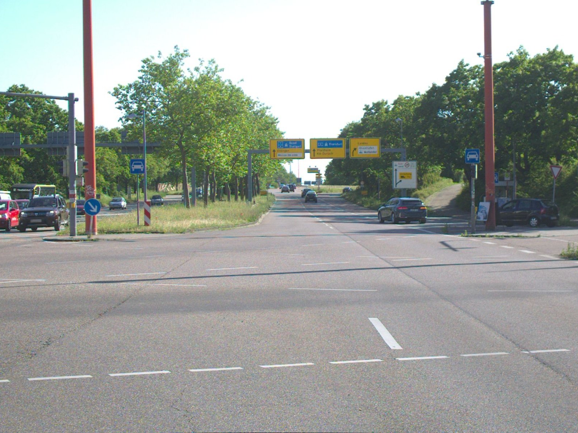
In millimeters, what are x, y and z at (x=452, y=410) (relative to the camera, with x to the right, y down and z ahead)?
(1193, 1408, 9064)

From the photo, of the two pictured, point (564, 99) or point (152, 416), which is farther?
point (564, 99)

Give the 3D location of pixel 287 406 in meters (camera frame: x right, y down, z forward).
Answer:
(-0.01, 1.43, 9.36)

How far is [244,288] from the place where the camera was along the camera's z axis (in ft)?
66.7

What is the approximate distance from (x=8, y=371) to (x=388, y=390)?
3.51 meters

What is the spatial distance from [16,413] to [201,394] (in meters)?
1.58

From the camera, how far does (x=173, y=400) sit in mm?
9653

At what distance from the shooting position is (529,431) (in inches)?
330

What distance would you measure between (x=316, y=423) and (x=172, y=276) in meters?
15.0

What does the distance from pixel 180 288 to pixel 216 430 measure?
39.2ft

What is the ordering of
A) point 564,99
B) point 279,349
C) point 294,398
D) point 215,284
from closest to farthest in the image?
point 294,398
point 279,349
point 215,284
point 564,99

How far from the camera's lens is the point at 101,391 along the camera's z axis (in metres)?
9.94

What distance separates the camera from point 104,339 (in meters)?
13.3

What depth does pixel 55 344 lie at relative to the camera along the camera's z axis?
42.3ft

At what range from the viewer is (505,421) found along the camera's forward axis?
872cm

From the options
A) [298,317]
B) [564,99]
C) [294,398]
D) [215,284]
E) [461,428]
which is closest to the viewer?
[461,428]

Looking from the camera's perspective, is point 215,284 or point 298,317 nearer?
point 298,317

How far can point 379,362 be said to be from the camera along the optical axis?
1181 centimetres

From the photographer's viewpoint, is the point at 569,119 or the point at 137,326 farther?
the point at 569,119

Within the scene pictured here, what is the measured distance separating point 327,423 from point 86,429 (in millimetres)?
1639

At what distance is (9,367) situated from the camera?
11.3m

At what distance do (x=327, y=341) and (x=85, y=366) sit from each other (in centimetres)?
296

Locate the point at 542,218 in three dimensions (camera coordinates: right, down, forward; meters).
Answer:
(12.36, 0.08, 60.57)
